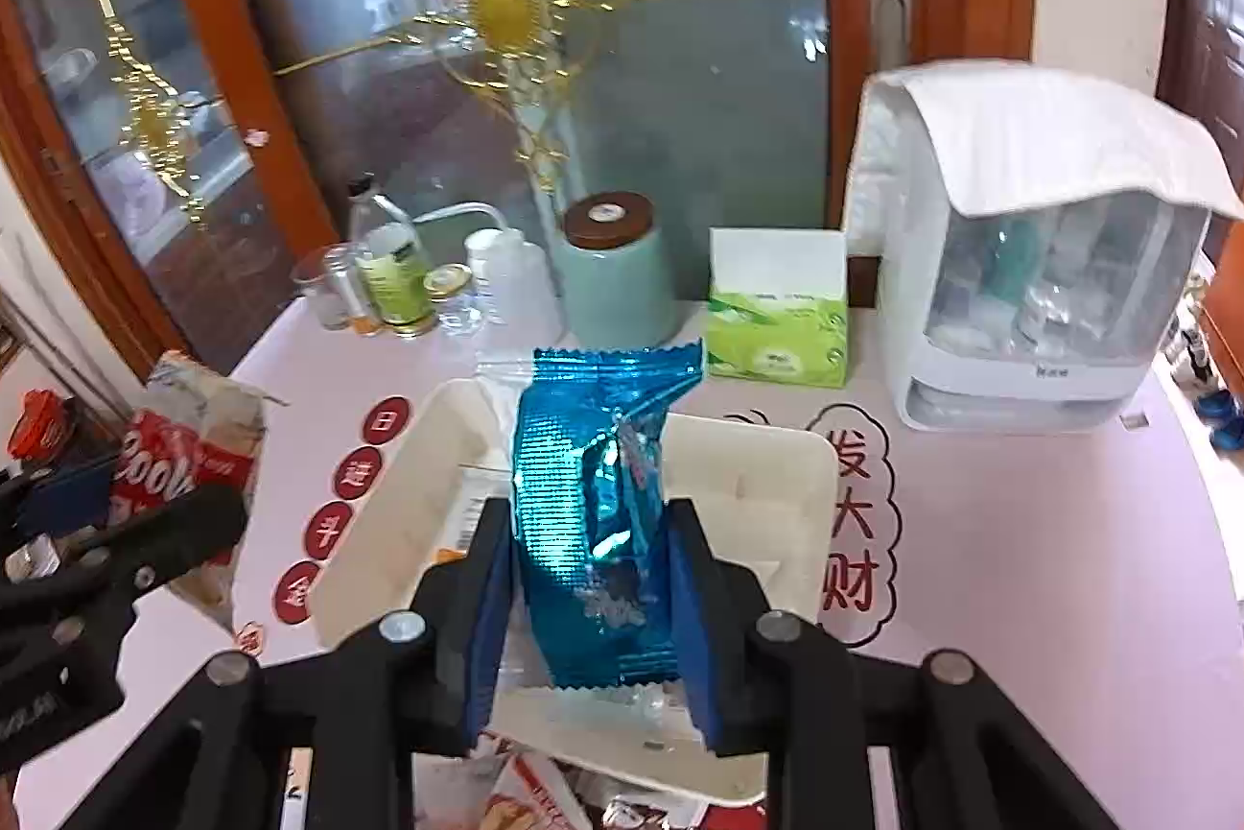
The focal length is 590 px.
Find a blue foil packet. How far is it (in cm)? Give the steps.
Pixel: (593, 410)
Edges: (514, 505), (660, 518)
Size in the image = sqrt((660 - 514)^2 + (518 - 505)^2) = 147 px
Real size ≈ 2.6 cm
Depth = focal length * real size / size in the image = 590 * 2.6 / 147 = 10.4 cm
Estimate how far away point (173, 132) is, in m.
0.681
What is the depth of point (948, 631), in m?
0.323
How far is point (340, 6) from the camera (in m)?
0.490
